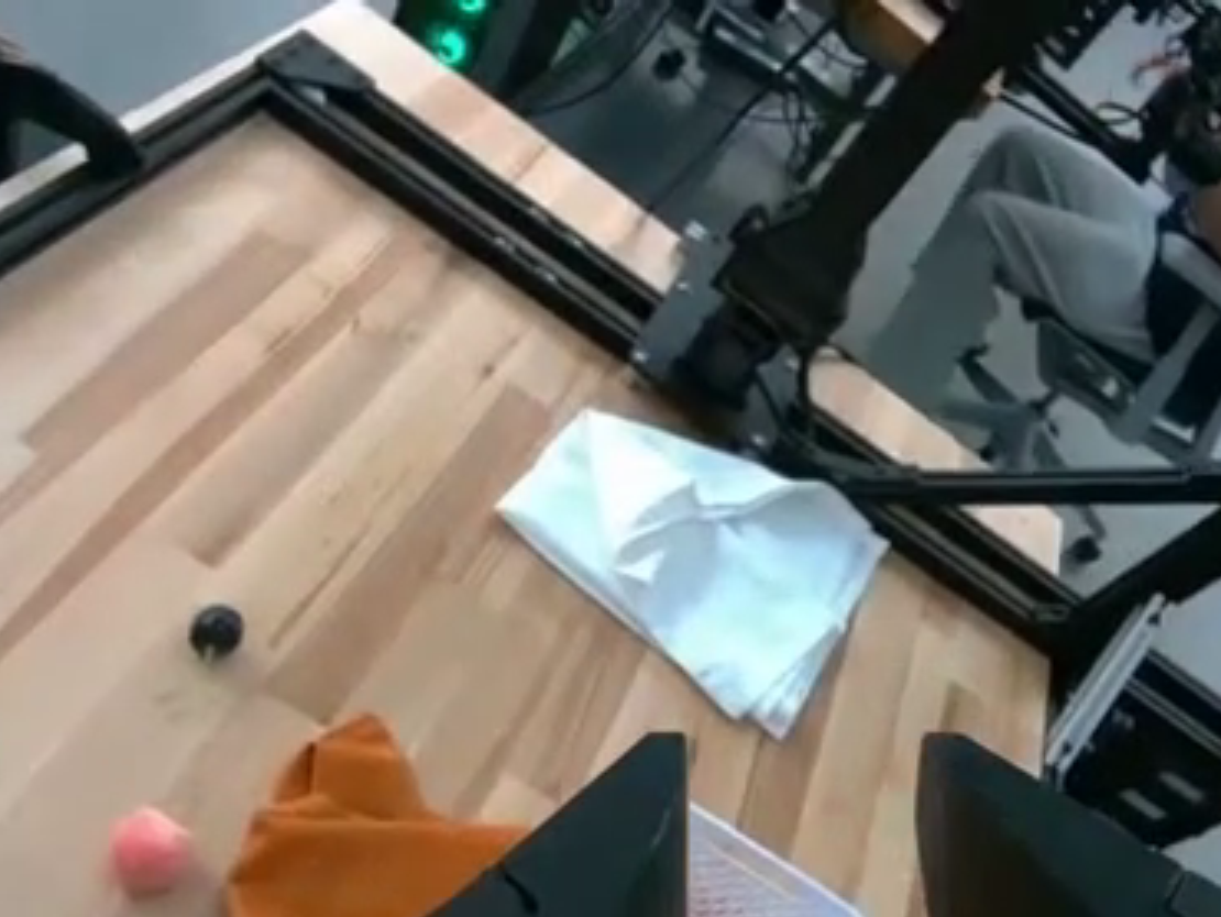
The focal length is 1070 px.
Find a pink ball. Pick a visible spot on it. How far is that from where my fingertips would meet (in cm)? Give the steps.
Where the fingertips would meet: pixel (821, 790), depth: about 11.0 cm
Pink ball: pixel (146, 846), depth: about 44.3 cm
Ahead = object depth - fingertip depth = 44.3 - 11.0 = 33.3 cm
Right of the fingertips: about -25.0 cm
Down from the fingertips: about 8.2 cm
Distance = sqrt(ahead^2 + right^2 + down^2) = sqrt(33.3^2 + (-25.0)^2 + 8.2^2) = 42.4 cm
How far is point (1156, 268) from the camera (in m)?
2.013
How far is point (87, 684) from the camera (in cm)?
48.8
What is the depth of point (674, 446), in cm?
74.9
